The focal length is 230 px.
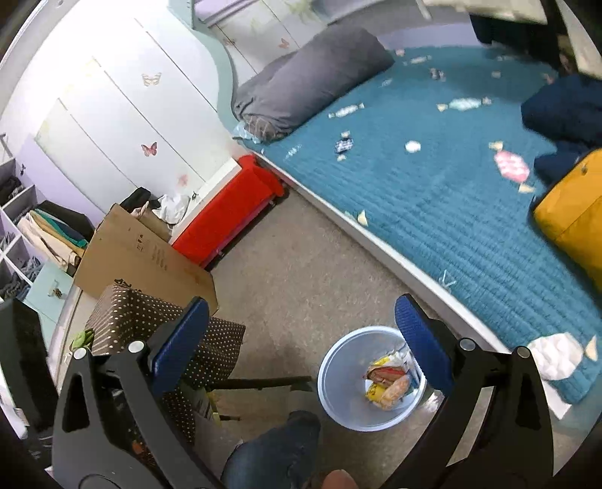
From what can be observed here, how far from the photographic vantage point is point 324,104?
3.262ft

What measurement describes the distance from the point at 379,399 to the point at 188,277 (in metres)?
1.17

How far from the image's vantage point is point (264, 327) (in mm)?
996

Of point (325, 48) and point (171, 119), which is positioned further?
point (171, 119)

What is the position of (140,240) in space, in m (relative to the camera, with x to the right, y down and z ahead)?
(-0.876, 0.049, 1.038)

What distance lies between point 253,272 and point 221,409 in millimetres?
778

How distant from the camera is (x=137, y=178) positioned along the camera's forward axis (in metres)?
1.34

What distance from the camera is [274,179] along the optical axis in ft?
4.74

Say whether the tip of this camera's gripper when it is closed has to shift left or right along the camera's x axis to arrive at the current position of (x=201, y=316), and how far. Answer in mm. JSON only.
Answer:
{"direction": "left", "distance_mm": 49}

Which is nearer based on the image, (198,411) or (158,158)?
(198,411)

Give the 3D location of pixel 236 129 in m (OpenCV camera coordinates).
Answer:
(-0.449, -0.705, 1.440)

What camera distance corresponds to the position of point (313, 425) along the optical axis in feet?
1.61

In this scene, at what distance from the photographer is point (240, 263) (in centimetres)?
139.7

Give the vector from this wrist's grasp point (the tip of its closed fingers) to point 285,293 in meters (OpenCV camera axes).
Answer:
(-0.080, 0.252, 0.923)

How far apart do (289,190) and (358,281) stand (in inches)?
36.27

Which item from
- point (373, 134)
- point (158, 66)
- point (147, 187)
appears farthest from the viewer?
point (147, 187)

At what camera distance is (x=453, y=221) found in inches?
12.89

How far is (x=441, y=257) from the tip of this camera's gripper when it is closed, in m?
0.28

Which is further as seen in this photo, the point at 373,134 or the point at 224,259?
the point at 224,259

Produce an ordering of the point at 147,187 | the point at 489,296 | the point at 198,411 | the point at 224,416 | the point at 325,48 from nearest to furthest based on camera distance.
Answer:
the point at 489,296, the point at 198,411, the point at 224,416, the point at 325,48, the point at 147,187

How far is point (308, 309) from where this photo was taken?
92.9cm

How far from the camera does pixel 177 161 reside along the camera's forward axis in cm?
143.6

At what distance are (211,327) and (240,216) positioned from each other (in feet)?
3.38

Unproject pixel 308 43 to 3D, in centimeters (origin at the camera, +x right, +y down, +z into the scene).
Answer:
(3.5, -104.1, 96.8)

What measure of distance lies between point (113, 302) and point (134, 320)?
0.153 feet

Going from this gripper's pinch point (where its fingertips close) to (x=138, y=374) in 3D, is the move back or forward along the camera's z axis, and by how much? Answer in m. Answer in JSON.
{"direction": "back", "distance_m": 0.081}

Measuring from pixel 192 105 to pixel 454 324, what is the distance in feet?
5.76
